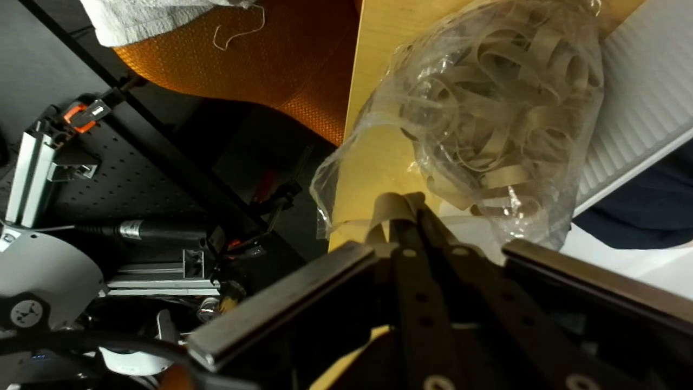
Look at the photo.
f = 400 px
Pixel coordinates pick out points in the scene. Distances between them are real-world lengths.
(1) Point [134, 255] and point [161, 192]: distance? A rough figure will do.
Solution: around 18 cm
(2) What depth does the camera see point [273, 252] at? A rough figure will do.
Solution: around 63 cm
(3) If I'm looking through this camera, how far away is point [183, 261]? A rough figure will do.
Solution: around 64 cm
